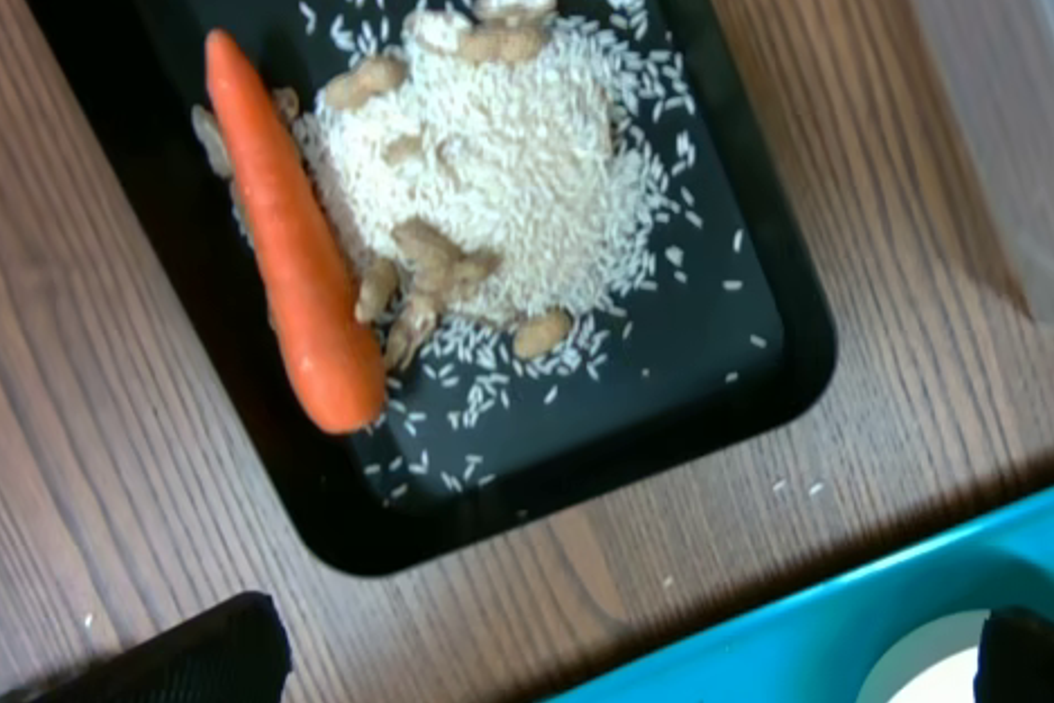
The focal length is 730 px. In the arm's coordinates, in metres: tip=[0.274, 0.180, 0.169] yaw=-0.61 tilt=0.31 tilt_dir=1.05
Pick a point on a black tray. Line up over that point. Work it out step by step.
Black tray: at (639, 421)
Spot straight below the gripper: (643, 398)
Gap right in the picture ≈ -0.002 m
Gap up in the picture ≈ -0.009 m
Picture right, in the arm's axes = (cos(yaw), sin(yaw)) = (cos(-0.61), sin(-0.61)) = (0.820, -0.573)
Picture up, in the arm's axes = (-sin(yaw), cos(yaw)) = (0.573, 0.820)
Move = gap right · picture right + gap up · picture up = -0.002 · (0.820, -0.573) + (-0.009) · (0.573, 0.820) = (-0.007, -0.006) m
Target = tip + move = (0.274, 0.180) + (-0.007, -0.006) = (0.267, 0.174) m
Distance to move = √((-0.007)² + (-0.006)²) = 0.009 m
Lined up before moving (within 0.02 m)? 0.009 < 0.02, so yes
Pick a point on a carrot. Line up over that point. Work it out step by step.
Carrot: at (329, 344)
Spot straight below the gripper: (643, 398)
Gap right in the picture ≈ -0.104 m
Gap up in the picture ≈ 0.021 m
Picture right, in the arm's axes = (cos(yaw), sin(yaw)) = (cos(-0.61), sin(-0.61)) = (0.820, -0.573)
Picture up, in the arm's axes = (-sin(yaw), cos(yaw)) = (0.573, 0.820)
Move = gap right · picture right + gap up · picture up = -0.104 · (0.820, -0.573) + 0.021 · (0.573, 0.820) = (-0.073, 0.077) m
Target = tip + move = (0.274, 0.180) + (-0.073, 0.077) = (0.201, 0.257) m
Distance to move = √((-0.073)² + 0.077²) = 0.106 m
Lined up before moving (within 0.02 m)? 0.106 ≥ 0.02, so no
